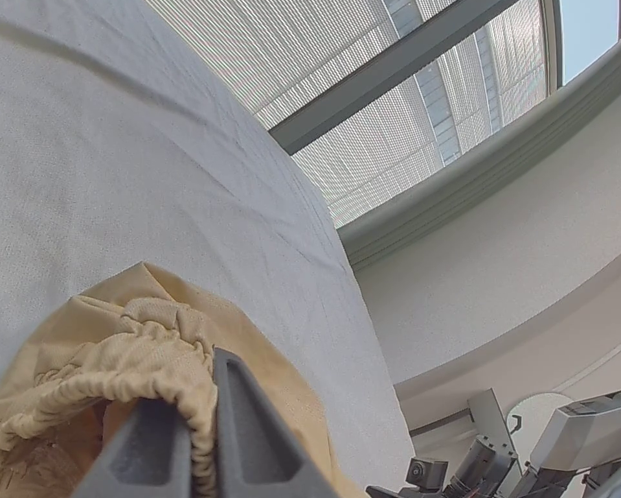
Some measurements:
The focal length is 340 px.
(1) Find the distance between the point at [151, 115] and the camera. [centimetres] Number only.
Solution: 46.9
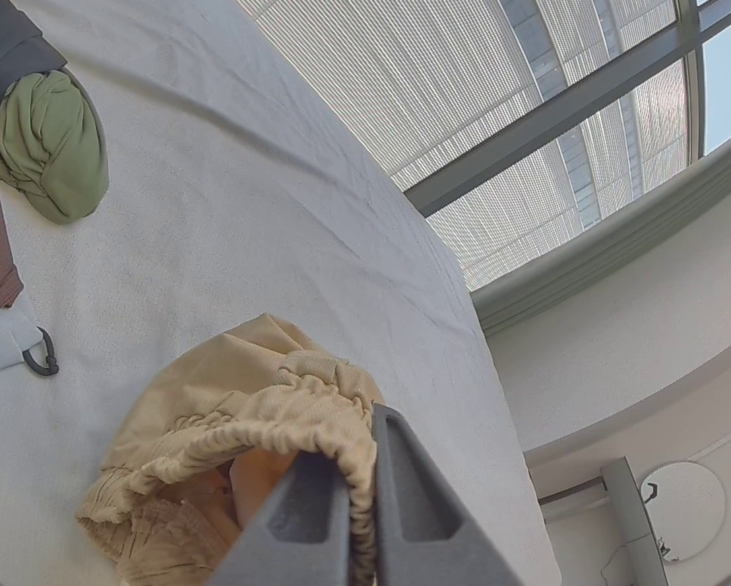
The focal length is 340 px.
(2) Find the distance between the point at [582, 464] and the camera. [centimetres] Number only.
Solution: 198.1
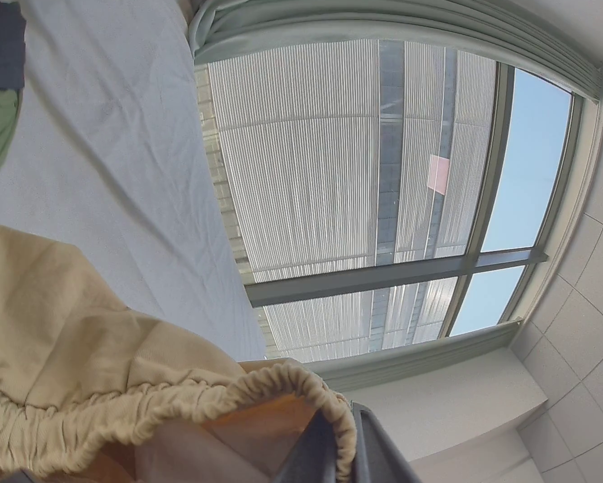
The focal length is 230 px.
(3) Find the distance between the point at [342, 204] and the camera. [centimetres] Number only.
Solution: 133.3
